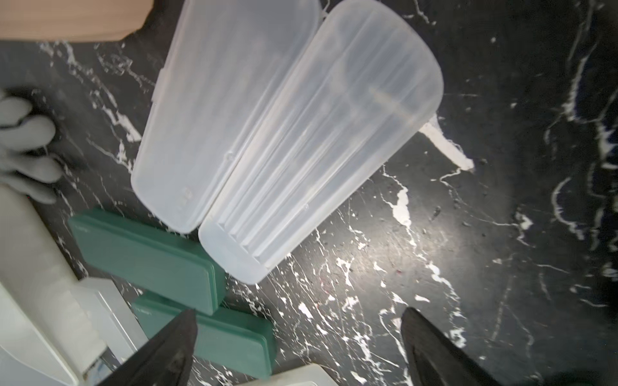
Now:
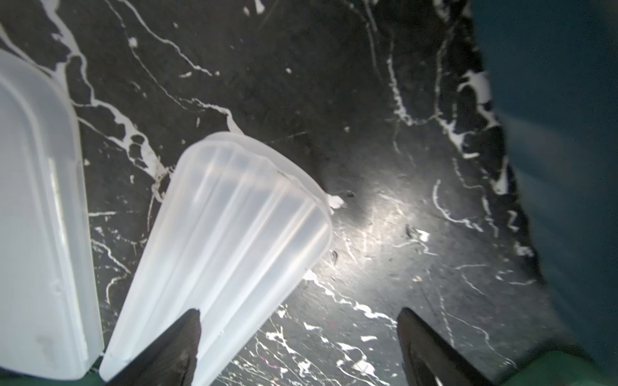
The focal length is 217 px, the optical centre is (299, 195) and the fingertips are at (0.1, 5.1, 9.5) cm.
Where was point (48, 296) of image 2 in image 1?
[219, 157]
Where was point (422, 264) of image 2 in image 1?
[509, 249]
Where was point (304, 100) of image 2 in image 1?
[491, 68]
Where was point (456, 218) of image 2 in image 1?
[565, 218]
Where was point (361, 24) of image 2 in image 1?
[577, 23]
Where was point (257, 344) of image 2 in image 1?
[324, 265]
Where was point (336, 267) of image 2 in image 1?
[432, 222]
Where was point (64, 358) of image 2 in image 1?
[191, 210]
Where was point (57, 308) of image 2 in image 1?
[217, 169]
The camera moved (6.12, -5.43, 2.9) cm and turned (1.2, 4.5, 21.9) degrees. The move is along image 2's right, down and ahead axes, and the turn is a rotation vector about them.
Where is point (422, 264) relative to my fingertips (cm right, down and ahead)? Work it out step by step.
In image 1: (509, 249)
Lens distortion: small
Corrected for the turn = (509, 249) rotated by (-1.2, -4.5, -21.9) degrees = (484, 176)
Disparity in y = 176 − 264 = -88 px
Pixels from centre = 176 − 195 = -19 px
Depth = (focal length × move down − pixels from centre × move ahead) ÷ disparity = (217 × (-5.43) − (-19) × 2.9) ÷ (-88) = (-1178.31 − (-55.1)) ÷ (-88) = -1123.21 ÷ (-88) = 12.8 cm
Right of the camera ≈ 7.3 cm
Down from the camera ≈ 3.8 cm
Offset = (right, down, depth) − fingertips = (7.3, 3.8, 12.8) − (0.1, 5.1, 9.5) = (7.2, -1.3, 3.3) cm
If I closed now, would that point be between the fingertips? no
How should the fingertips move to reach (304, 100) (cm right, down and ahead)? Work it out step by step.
In image 1: (491, 68)
Lens distortion: small
Corrected for the turn = (491, 68) rotated by (-1.2, -4.5, -21.9) degrees = (406, 26)
Disparity in x = 406 − 304 = 102 px
Pixels from centre = 406 − 299 = 107 px
Depth = (focal length × move right − pixels from centre × move ahead) ÷ disparity = (217 × 6.12 − 107 × 2.9) ÷ 102 = (1328.04 − 310.3) ÷ 102 = 1017.74 ÷ 102 = 10.0 cm
Right of the camera ≈ 0.2 cm
Down from the camera ≈ -4.1 cm
Offset = (right, down, depth) − fingertips = (0.2, -4.1, 10.0) − (0.1, 5.1, 9.5) = (0.1, -9.2, 0.5) cm
If I closed now, would that point be between the fingertips? no
